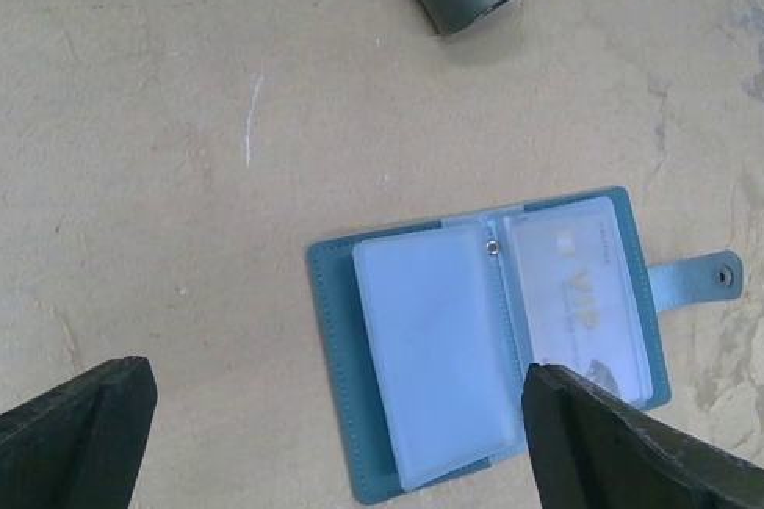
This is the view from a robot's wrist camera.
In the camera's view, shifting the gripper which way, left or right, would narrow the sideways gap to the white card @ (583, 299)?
right
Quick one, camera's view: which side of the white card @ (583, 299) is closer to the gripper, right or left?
left
